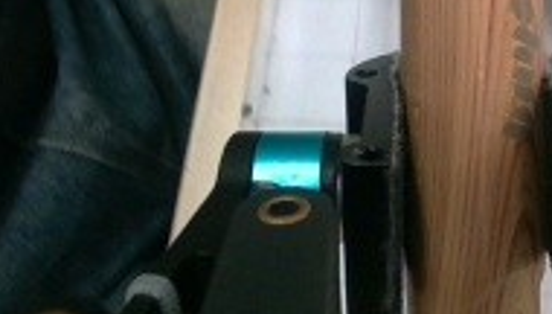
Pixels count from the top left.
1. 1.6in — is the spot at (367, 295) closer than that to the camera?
No
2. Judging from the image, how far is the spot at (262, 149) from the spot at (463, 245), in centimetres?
3.0cm
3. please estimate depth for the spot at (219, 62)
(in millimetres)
It's 187mm away.
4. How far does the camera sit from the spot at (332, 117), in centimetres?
Roughly 16.8cm.
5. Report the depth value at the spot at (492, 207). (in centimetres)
8.1cm.
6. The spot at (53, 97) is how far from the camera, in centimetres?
Its depth is about 26.5cm.
